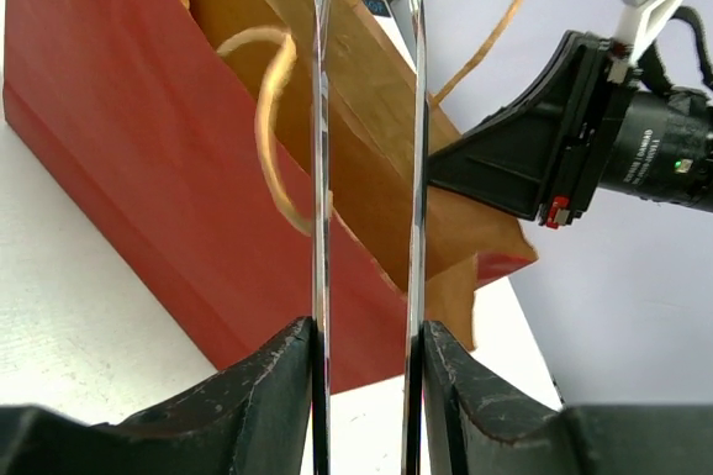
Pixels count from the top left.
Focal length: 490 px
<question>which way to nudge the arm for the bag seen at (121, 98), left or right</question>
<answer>left</answer>
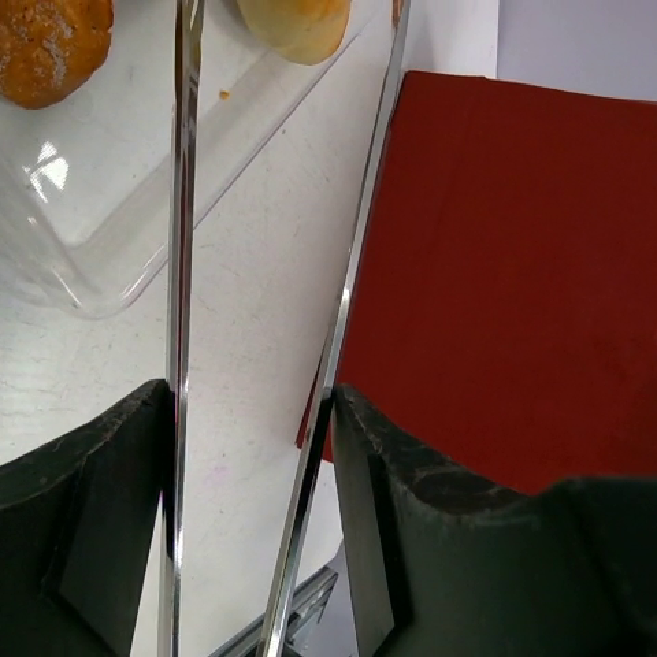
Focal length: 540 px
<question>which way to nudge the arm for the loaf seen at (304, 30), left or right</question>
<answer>right</answer>
